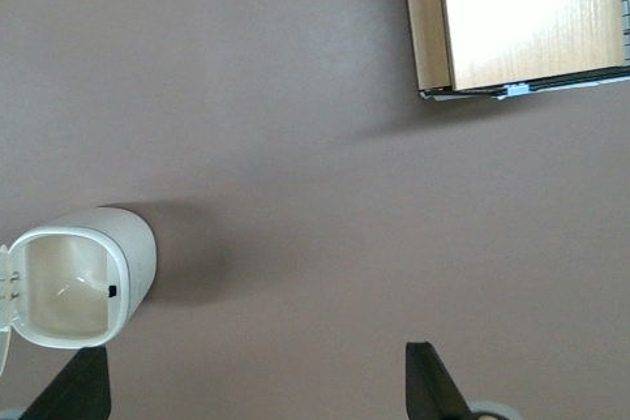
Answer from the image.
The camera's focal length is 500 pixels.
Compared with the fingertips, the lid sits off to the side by 269 millimetres left.
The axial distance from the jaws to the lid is 301 millimetres.
